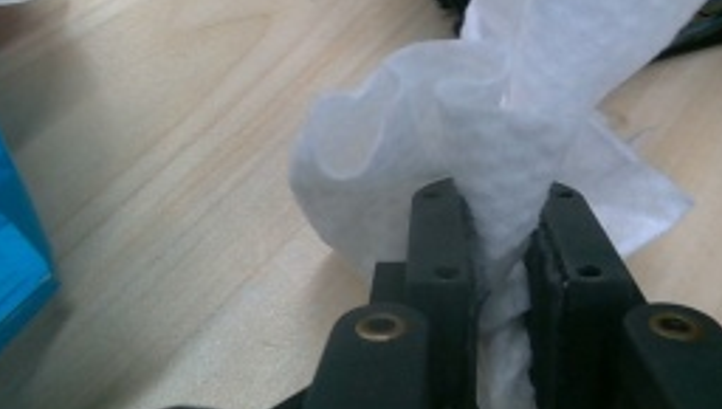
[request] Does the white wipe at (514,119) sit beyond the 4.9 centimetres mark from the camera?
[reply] Yep.
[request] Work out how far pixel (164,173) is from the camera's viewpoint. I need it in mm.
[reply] 139 millimetres.
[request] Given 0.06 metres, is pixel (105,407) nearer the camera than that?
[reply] Nope.
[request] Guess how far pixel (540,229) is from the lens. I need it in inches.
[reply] 3.3 inches.
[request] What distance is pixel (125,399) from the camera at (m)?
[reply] 0.118 metres.
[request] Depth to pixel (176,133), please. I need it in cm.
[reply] 14.4 centimetres.
